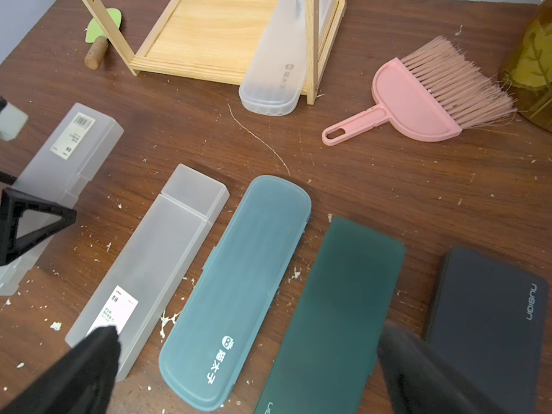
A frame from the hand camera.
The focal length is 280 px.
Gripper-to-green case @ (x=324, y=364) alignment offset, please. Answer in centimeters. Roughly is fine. 7 right, 14 down
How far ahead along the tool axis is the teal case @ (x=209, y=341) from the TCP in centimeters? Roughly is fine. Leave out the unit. 11
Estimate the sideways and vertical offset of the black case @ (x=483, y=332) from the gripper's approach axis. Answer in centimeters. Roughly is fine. 19 right, 11 down
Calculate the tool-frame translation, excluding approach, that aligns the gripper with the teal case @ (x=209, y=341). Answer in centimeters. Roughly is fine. 3 left, 16 down
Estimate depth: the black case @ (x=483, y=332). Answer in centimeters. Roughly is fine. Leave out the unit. 22
